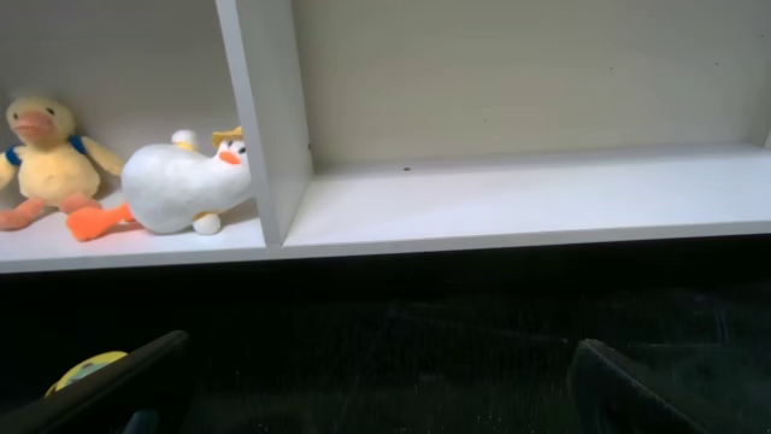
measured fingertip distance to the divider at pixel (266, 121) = 24 cm.
